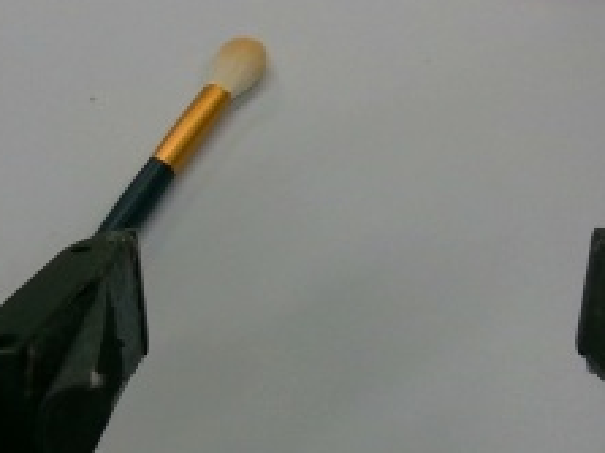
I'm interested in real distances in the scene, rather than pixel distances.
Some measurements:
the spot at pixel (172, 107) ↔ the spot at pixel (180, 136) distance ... 1.2 inches
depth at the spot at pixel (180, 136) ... 9.7 inches
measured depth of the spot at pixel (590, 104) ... 10.6 inches
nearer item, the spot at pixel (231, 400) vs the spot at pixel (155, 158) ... The spot at pixel (231, 400)
